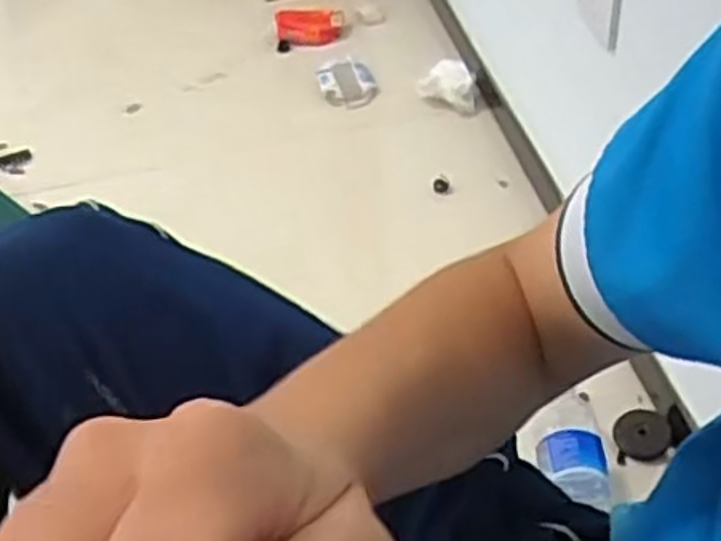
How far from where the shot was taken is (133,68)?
57.73 inches

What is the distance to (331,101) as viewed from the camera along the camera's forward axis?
4.513ft

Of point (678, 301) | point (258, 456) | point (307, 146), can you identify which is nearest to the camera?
point (258, 456)

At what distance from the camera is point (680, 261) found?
0.320m

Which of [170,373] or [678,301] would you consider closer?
[678,301]

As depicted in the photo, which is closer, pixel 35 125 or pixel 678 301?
pixel 678 301

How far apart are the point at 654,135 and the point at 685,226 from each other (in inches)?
1.52

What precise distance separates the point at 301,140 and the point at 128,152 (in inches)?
10.73

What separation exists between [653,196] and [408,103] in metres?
1.066

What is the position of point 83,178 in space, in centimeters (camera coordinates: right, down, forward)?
(-40.9, -13.6, 138.0)

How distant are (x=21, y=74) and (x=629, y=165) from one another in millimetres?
1297

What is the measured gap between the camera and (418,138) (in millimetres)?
1315

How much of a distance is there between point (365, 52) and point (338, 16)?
7.6cm

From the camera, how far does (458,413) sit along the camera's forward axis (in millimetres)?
340

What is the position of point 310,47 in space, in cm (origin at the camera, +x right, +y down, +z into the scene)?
(-8.0, -35.9, 151.1)

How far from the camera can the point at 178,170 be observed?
1.392 meters

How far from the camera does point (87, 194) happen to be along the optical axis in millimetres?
1406

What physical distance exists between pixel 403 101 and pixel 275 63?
25.4 cm

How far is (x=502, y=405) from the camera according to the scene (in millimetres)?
375

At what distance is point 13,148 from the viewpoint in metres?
1.408

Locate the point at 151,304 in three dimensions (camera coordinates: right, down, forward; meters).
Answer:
(-0.101, 0.017, 0.451)

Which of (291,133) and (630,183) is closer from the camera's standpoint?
(630,183)

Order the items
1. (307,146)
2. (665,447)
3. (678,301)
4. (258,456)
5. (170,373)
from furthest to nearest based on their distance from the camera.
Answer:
1. (307,146)
2. (665,447)
3. (170,373)
4. (678,301)
5. (258,456)
